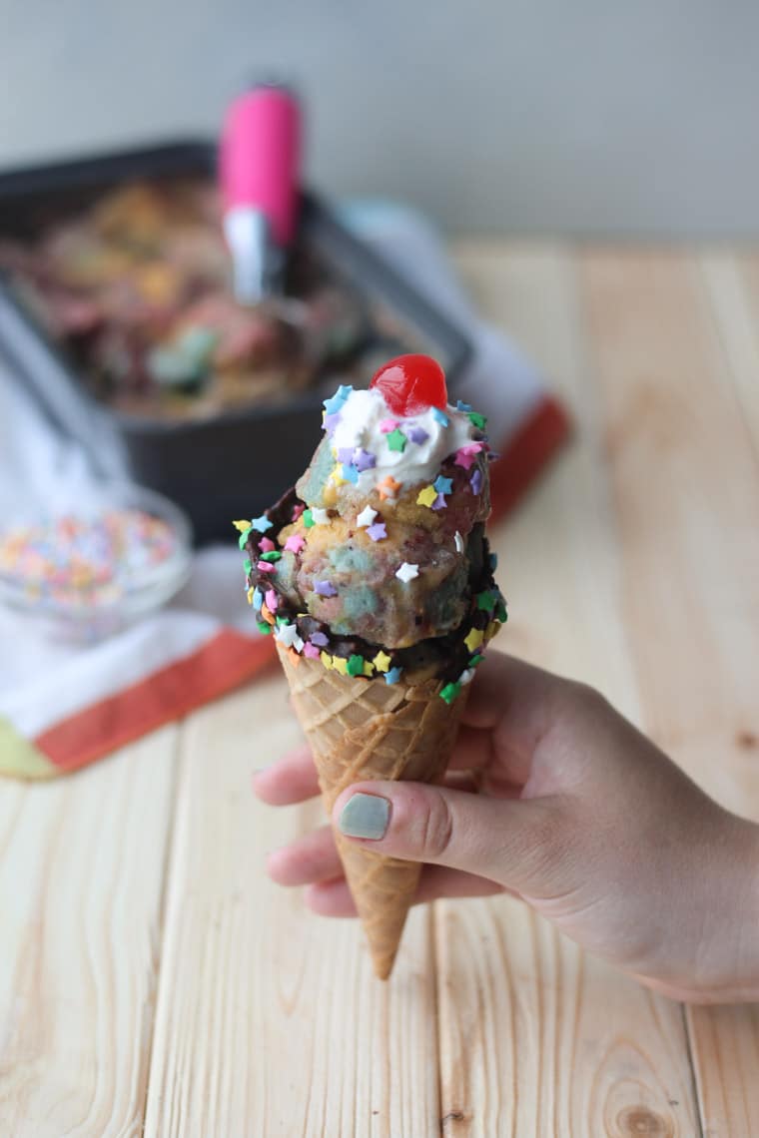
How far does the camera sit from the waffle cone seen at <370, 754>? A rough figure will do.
I'd say 58 cm.

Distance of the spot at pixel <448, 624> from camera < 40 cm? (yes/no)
No.

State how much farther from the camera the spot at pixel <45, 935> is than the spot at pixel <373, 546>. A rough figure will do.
My estimate is 12 cm.

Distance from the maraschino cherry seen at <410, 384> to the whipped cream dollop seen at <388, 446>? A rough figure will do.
approx 2 cm

